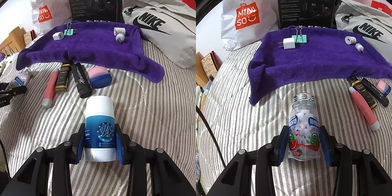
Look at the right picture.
**Question:** What width must the gripper clear to close on the candy bottle near (x=304, y=129), in cm? A rough figure will do.
**Answer:** Edge to edge, the candy bottle near (x=304, y=129) spans 3 centimetres.

**Question:** How far does the camera sit from the candy bottle near (x=304, y=129), in cm? A rough figure will do.
**Answer:** In camera coordinates, the candy bottle near (x=304, y=129) has a depth of 9 centimetres.

